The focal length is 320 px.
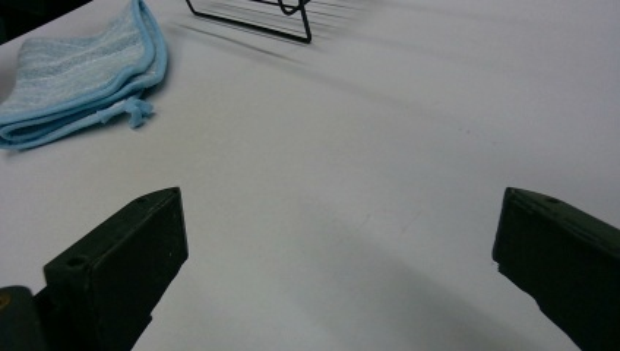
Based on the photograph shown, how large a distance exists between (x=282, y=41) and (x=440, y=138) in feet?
0.607

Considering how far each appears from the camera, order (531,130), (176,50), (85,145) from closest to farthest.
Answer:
(531,130), (85,145), (176,50)

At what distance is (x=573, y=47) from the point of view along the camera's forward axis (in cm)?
20.9

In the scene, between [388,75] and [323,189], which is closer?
[323,189]

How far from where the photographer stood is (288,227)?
16.9 cm

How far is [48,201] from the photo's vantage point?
22.5cm

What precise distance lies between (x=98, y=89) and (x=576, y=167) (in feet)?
1.101

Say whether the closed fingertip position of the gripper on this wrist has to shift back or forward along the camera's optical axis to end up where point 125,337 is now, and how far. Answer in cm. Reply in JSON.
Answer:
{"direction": "back", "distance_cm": 4.9}

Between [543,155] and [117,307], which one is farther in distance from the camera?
[543,155]

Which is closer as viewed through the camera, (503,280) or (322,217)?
(503,280)

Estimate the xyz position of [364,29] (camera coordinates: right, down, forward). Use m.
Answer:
(0.049, -0.129, 0.282)

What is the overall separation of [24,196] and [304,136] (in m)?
0.215

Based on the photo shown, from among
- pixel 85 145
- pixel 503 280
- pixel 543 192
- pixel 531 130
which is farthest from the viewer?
pixel 85 145

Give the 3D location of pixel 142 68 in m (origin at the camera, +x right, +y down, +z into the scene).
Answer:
(-0.149, -0.096, 0.282)

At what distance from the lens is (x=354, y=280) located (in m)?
0.144

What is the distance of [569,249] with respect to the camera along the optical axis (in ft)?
0.220

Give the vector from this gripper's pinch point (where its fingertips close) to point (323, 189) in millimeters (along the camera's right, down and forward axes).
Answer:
(-1, 1, 68)

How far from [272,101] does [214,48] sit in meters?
0.125

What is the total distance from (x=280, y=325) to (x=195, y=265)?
5.8 centimetres

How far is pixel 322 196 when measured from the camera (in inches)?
6.96

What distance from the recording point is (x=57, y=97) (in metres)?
0.288

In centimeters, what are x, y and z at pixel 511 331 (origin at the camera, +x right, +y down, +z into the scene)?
(7.6, 5.9, 11.9)

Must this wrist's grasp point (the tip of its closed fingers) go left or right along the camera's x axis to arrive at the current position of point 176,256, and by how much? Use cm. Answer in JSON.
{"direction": "left", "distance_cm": 4.4}

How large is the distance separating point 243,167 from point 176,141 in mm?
69

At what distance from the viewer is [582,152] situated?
6.29 inches

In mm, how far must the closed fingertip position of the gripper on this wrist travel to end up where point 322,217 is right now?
58

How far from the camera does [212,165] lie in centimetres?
21.2
